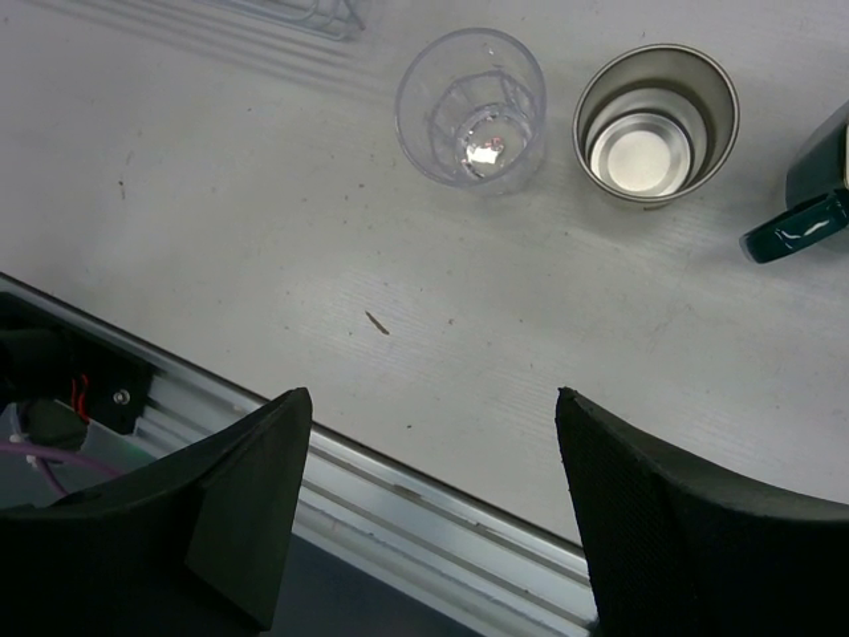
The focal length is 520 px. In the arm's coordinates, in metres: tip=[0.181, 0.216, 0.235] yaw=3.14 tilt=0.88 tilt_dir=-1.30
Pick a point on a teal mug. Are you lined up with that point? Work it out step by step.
Teal mug: pixel (817, 175)
Spot straight below the gripper: (534, 340)
Offset right in the picture ~ 0.142 m
Offset up in the picture ~ 0.085 m
Picture right, in the arm's axes = (cos(yaw), sin(yaw)) = (cos(3.14), sin(3.14)) = (-1.000, 0.002)
Picture up, in the arm's axes = (-sin(yaw), cos(yaw)) = (-0.002, -1.000)
Move = offset right * picture right + offset up * picture up = 0.142 * (-1.000, 0.002) + 0.085 * (-0.002, -1.000) = (-0.142, -0.085) m
Goal = tip + move = (0.181, 0.216) + (-0.142, -0.085) = (0.039, 0.131) m
Length of the move = sqrt((-0.142)**2 + (-0.085)**2) = 0.165 m
Lined up (within 0.02 m)? 0.165 >= 0.02, so no
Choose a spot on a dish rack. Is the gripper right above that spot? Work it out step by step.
Dish rack: pixel (328, 25)
Spot straight below the gripper: (534, 340)
Offset right in the picture ~ -0.152 m
Offset up in the picture ~ 0.234 m
Picture right, in the arm's axes = (cos(yaw), sin(yaw)) = (cos(3.14), sin(3.14)) = (-1.000, 0.002)
Picture up, in the arm's axes = (-sin(yaw), cos(yaw)) = (-0.002, -1.000)
Move = offset right * picture right + offset up * picture up = -0.152 * (-1.000, 0.002) + 0.234 * (-0.002, -1.000) = (0.152, -0.234) m
Goal = tip + move = (0.181, 0.216) + (0.152, -0.234) = (0.333, -0.018) m
Length of the move = sqrt(0.152**2 + (-0.234)**2) = 0.279 m
Lined up (within 0.02 m)? 0.279 >= 0.02, so no
